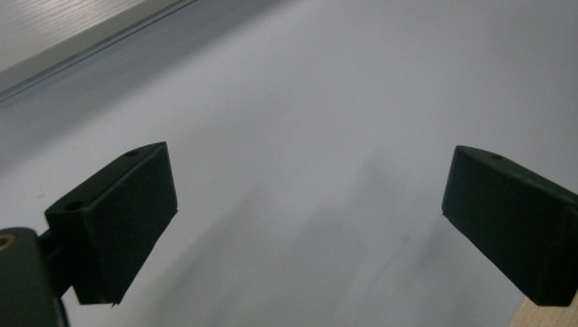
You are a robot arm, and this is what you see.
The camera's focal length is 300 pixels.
Depth-wise, the point at (x=100, y=236) or the point at (x=26, y=196): which comes first? Tell me briefly.
The point at (x=100, y=236) is nearer.
The point at (x=41, y=30) is how far from the point at (x=26, y=196)? Tell me briefly.
Best guess: 95 mm.
What's the depth of the point at (x=171, y=240) in this frame? Tell me briefly.
The camera is 121 mm from the point at (x=171, y=240).
dist the point at (x=374, y=44) to the point at (x=171, y=240)? Tell me briefly.
My estimate is 160 mm.
Tell me how far into the scene the point at (x=554, y=32) sits, measured from the camera. Tell me briefly.
Estimated at 195 mm.
How far are the point at (x=554, y=32) and the point at (x=100, y=236) from each other? Tell me briefly.
Around 273 mm.
What's the depth of the point at (x=374, y=44) in this frame? Tell me briefly.
184 mm.
